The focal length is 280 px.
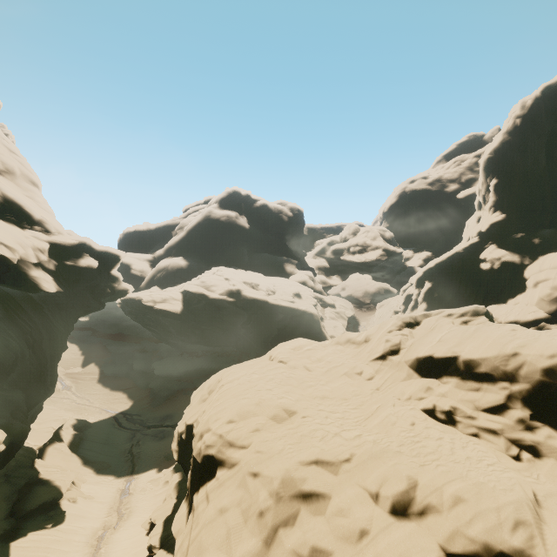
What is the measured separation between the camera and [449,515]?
8.85m

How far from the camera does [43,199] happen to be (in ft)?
95.6

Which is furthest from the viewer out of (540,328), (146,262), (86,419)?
(146,262)

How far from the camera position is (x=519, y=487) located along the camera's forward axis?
30.7ft

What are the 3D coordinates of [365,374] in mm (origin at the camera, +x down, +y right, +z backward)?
(6065, 5461, -17562)

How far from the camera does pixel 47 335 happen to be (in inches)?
960

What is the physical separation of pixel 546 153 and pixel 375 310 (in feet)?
155

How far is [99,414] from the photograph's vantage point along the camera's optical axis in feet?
132

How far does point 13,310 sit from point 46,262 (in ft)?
14.7

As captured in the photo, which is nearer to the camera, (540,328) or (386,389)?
(386,389)

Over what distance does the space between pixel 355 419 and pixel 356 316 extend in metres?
59.9

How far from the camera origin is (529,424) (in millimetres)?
11688

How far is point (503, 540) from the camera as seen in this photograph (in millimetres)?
8039

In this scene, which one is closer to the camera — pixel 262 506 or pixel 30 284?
pixel 262 506

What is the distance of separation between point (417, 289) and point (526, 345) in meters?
37.2

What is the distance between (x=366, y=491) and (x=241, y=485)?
4679 mm

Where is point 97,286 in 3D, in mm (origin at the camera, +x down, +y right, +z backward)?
(857, -18804, -28859)

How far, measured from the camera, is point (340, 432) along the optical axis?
1262 cm

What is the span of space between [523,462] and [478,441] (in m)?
1.52

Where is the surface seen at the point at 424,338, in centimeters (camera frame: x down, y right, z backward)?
(384, 940, -1795)

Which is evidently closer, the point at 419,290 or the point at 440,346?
the point at 440,346

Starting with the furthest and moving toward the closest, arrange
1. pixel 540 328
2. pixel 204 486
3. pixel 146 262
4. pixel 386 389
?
pixel 146 262
pixel 540 328
pixel 386 389
pixel 204 486

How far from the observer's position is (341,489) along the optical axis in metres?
10.2
